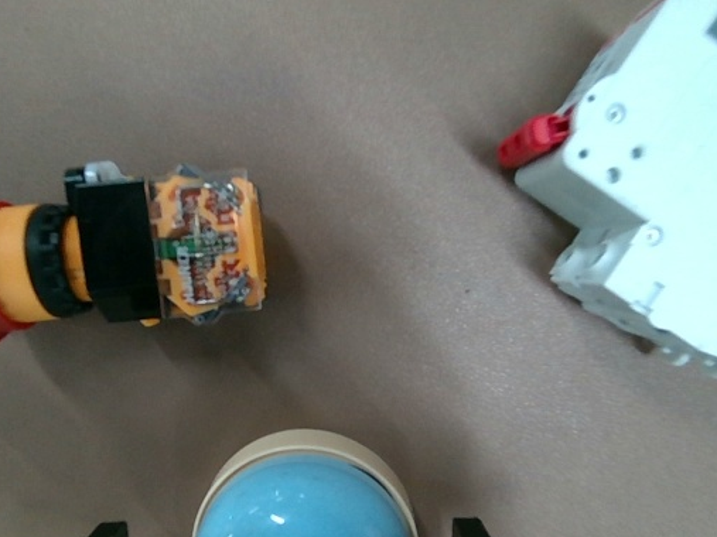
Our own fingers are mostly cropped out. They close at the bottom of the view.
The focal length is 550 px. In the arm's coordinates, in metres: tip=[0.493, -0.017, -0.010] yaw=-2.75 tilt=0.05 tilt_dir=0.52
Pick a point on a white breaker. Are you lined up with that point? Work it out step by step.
White breaker: at (661, 171)
Where the gripper would land: (291, 529)
Error right in the image ≈ 0.083 m
Error up in the image ≈ 0.097 m
Image right, in the arm's axes = (cos(yaw), sin(yaw)) = (cos(-2.75), sin(-2.75)) = (-0.924, -0.382)
Image up, in the arm's axes = (-sin(yaw), cos(yaw)) = (0.382, -0.924)
Move = error right × image right + error up × image up = 0.083 × (-0.924, -0.382) + 0.097 × (0.382, -0.924) = (-0.040, -0.121) m
New position = tip + move = (0.493, -0.017) + (-0.040, -0.121) = (0.453, -0.138) m
Distance to move = √((-0.040)² + (-0.121)²) = 0.127 m
Lined up (within 0.02 m)? 0.127 ≥ 0.02, so no
